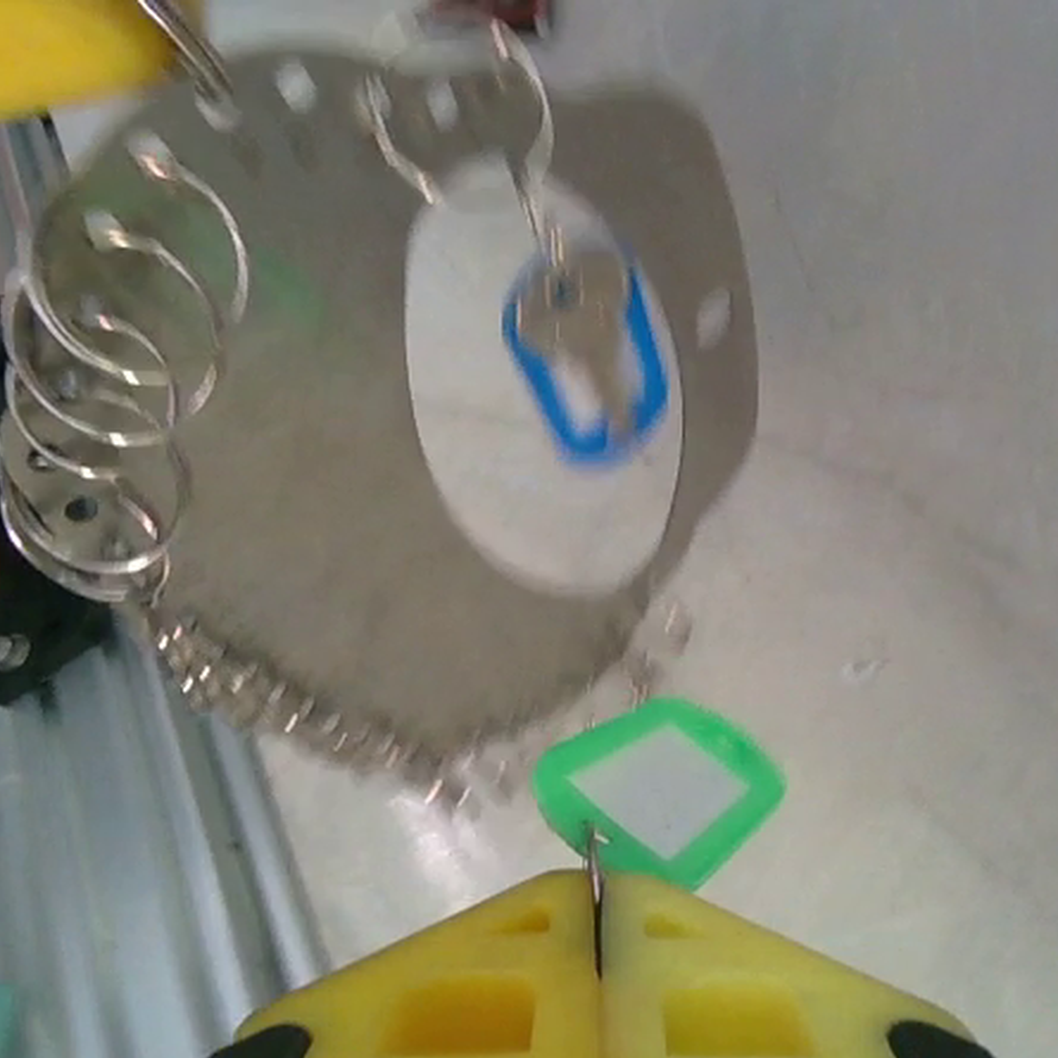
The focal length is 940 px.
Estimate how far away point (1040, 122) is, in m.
0.28
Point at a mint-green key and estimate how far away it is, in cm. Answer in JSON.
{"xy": [659, 795], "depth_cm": 10.6}
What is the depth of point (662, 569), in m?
0.27
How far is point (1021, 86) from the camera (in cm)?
28.6
